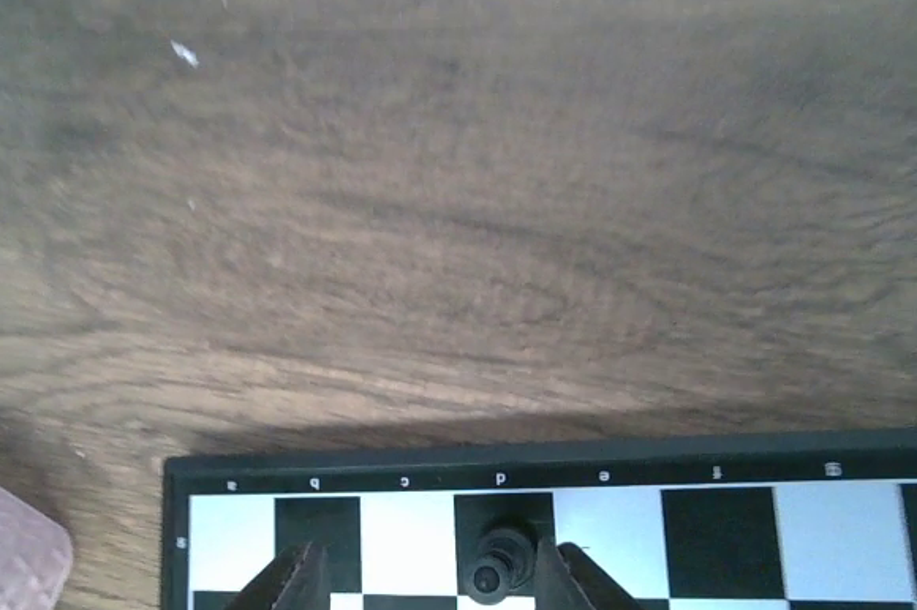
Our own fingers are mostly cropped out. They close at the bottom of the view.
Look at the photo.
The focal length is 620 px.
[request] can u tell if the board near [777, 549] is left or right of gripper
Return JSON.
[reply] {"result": "right"}
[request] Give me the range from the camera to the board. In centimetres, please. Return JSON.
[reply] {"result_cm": 17}
